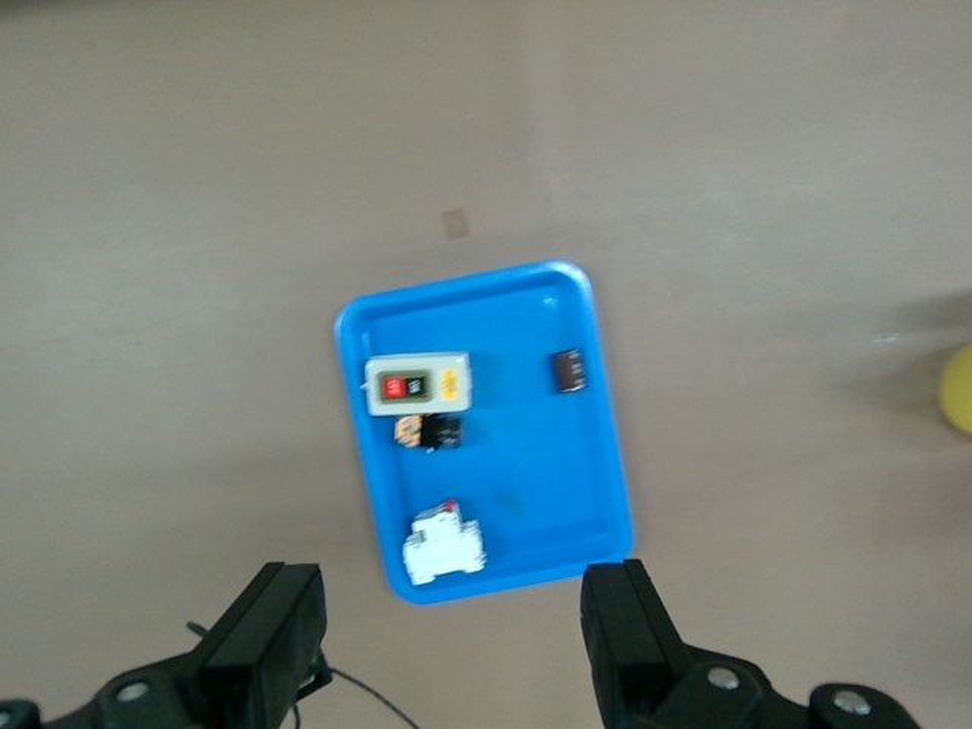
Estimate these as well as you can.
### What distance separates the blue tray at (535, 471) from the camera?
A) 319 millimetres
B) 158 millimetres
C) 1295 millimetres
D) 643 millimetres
D) 643 millimetres

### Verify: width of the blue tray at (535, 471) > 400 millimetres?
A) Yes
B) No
B) No

